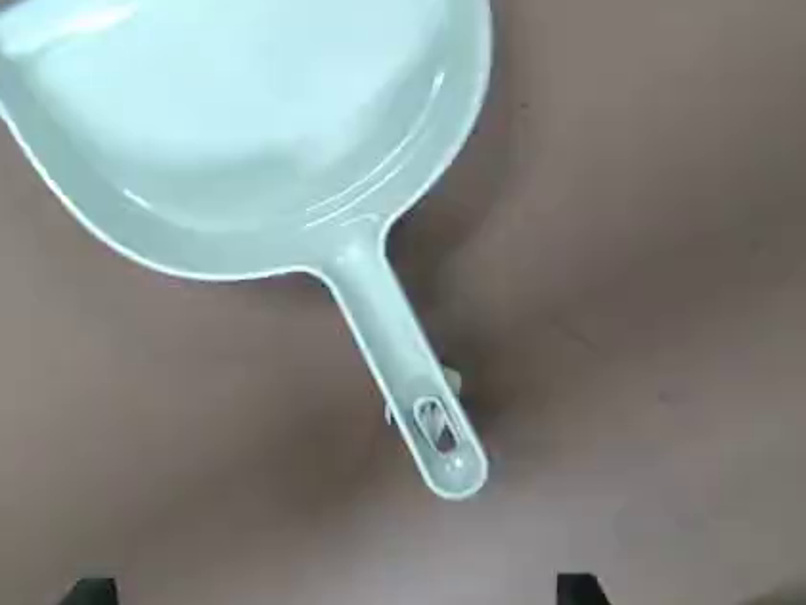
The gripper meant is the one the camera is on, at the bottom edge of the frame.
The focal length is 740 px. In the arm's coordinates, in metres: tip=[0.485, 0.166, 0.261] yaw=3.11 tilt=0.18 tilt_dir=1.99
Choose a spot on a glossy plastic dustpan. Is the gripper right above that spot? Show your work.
Glossy plastic dustpan: at (244, 89)
Going straight down, the gripper lands at: (333, 289)
Gap right in the picture ≈ -0.041 m
Gap up in the picture ≈ 0.106 m
Picture right, in the arm's axes = (cos(yaw), sin(yaw)) = (cos(3.11), sin(3.11)) = (-1.000, 0.032)
Picture up, in the arm's axes = (-sin(yaw), cos(yaw)) = (-0.032, -1.000)
Move = gap right * picture right + gap up * picture up = -0.041 * (-1.000, 0.032) + 0.106 * (-0.032, -1.000) = (0.038, -0.107) m
Goal = tip + move = (0.485, 0.166) + (0.038, -0.107) = (0.523, 0.059) m
Length of the move = sqrt(0.038^2 + (-0.107)^2) = 0.114 m
Lined up (within 0.02 m)? 0.114 >= 0.02, so no
